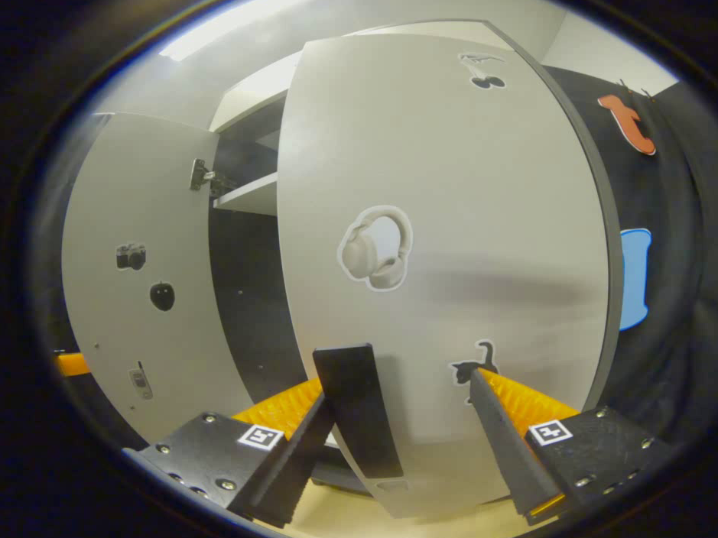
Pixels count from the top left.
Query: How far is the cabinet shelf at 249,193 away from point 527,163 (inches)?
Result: 13.7 inches.
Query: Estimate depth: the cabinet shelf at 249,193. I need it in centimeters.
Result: 32.6 centimeters.
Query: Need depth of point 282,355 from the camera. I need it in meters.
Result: 0.461 meters.
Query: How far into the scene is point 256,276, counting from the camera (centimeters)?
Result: 43.4 centimeters.
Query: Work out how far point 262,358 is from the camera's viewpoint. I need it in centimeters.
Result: 40.9 centimeters.
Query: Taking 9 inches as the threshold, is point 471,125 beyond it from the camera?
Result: Nope.
